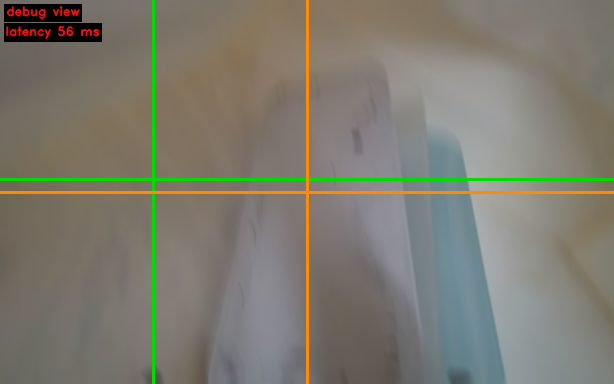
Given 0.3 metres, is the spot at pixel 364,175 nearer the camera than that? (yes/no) Yes.
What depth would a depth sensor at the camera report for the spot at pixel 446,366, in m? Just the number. 0.122
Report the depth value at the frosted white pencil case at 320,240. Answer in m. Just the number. 0.124
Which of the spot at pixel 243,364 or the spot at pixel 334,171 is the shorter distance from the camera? spot at pixel 243,364
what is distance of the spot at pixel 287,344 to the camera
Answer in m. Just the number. 0.103
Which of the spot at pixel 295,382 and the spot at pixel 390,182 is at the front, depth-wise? spot at pixel 295,382
